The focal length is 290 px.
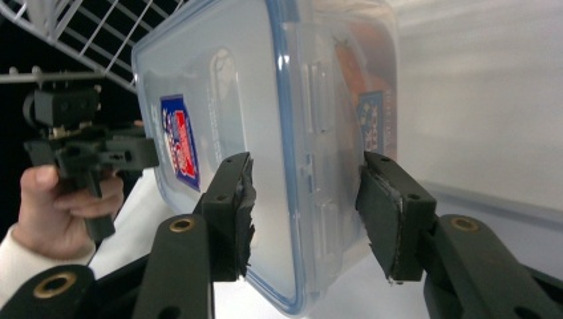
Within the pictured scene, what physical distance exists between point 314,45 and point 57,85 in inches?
11.20

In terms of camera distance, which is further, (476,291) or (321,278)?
(321,278)

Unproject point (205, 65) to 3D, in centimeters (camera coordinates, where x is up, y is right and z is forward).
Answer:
(4.9, -4.0, 15.2)

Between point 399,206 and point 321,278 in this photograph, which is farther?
point 321,278

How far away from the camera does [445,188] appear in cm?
15.0

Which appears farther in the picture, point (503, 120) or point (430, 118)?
point (430, 118)

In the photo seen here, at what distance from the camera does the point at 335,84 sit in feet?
0.289

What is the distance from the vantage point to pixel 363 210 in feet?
0.329

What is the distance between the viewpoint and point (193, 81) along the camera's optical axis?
17.0 cm

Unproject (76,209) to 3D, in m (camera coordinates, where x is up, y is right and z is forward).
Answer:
(-0.048, -0.197, 0.276)

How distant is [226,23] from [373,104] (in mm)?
68

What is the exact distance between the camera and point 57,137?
0.828 ft

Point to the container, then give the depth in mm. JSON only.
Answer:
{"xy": [227, 120], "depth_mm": 136}

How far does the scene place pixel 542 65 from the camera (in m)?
0.136

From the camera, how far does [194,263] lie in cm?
5.6

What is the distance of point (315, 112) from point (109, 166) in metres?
0.203

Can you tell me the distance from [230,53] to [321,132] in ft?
0.180

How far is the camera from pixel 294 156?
8.6 centimetres
